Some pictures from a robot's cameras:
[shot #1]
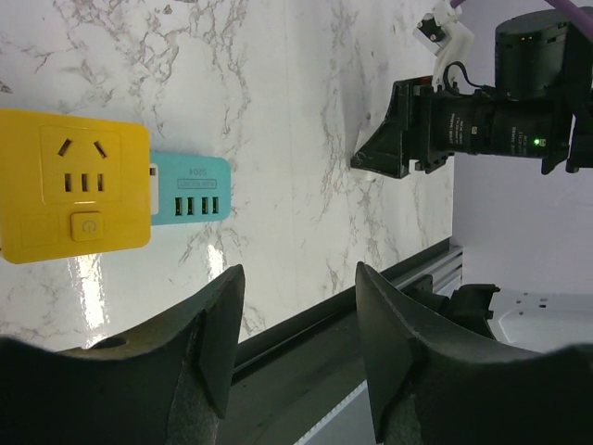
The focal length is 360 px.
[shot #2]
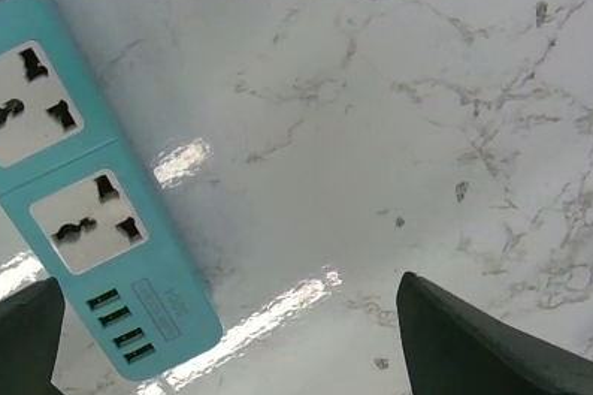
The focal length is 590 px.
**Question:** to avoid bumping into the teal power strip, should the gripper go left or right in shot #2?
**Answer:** Right

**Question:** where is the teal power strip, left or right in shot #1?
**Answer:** Left

